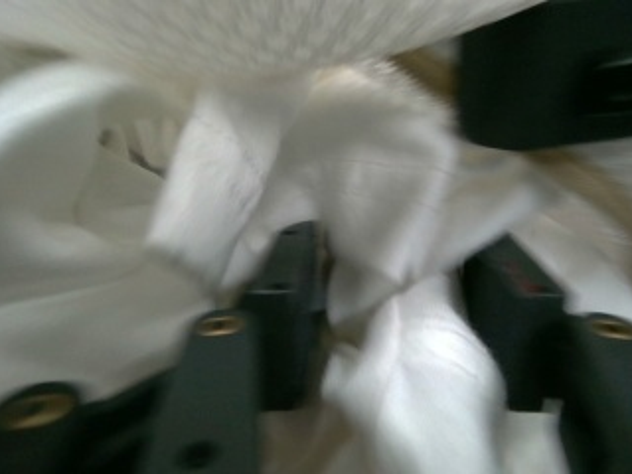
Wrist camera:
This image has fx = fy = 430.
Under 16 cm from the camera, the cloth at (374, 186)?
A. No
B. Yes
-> B
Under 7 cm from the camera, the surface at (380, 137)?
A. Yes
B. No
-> B
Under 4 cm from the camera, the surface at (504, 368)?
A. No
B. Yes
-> A
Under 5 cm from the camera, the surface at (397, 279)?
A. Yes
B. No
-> B
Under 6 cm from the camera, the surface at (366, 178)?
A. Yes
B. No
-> B
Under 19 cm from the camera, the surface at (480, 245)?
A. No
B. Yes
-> B
